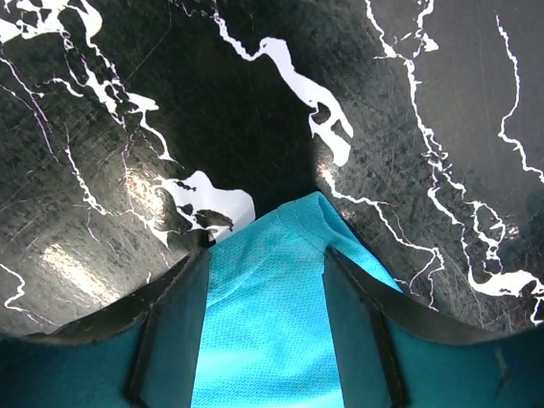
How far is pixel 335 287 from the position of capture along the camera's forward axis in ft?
0.404

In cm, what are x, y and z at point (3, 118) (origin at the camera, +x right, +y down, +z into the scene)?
(-8.9, -2.8, 12.3)

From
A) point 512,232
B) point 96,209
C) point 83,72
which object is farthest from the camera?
point 512,232

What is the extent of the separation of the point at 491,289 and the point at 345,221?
8.4 centimetres

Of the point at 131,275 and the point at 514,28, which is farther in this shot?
the point at 131,275

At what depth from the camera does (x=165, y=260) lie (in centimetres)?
15.2

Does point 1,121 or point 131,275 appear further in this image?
point 131,275

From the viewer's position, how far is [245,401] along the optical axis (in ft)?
0.596

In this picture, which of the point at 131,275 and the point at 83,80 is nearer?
the point at 83,80

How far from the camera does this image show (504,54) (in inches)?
5.11

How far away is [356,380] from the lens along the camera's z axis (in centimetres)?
9.6

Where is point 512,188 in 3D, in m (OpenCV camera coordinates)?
(0.099, -0.006, 0.153)

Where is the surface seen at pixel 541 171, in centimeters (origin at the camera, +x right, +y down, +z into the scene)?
(10.9, -1.3, 15.1)

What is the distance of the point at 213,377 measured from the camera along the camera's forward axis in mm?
178

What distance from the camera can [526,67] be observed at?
132mm

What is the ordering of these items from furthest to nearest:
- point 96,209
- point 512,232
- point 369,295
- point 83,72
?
point 512,232 > point 96,209 > point 83,72 > point 369,295

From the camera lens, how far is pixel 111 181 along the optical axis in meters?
0.136

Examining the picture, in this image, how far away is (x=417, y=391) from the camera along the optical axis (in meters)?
0.057

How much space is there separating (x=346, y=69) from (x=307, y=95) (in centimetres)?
1.6

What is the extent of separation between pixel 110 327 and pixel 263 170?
0.081 metres

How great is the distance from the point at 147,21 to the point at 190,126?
3.4 centimetres

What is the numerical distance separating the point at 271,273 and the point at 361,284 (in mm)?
59

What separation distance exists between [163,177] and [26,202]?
5.1 centimetres
